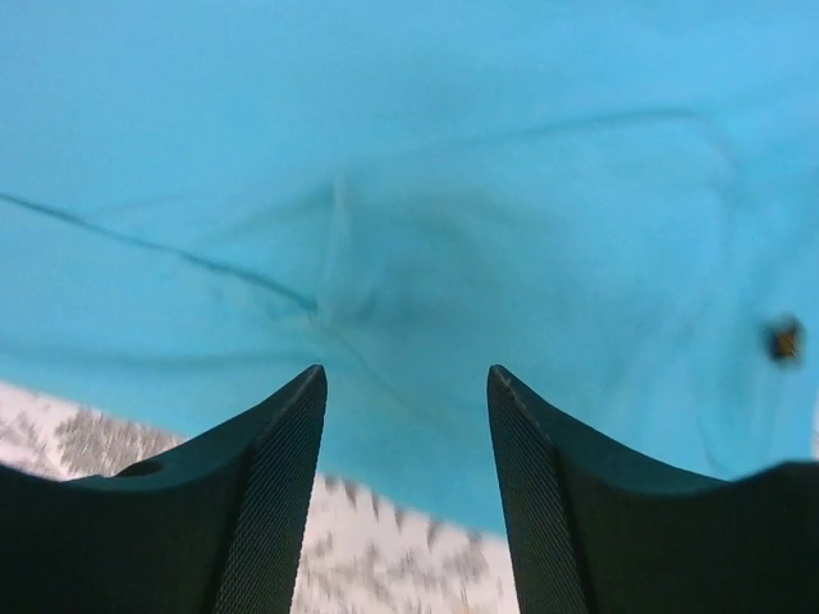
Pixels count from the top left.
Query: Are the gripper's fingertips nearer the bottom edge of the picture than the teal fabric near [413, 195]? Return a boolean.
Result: True
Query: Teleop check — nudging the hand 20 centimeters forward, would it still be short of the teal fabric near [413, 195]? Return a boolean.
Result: False
